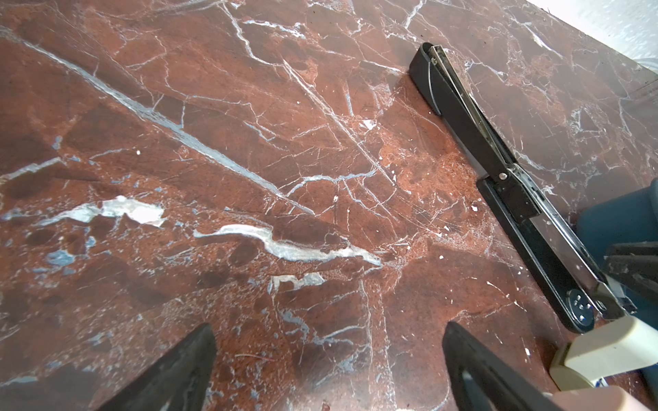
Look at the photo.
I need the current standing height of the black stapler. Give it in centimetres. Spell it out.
three centimetres
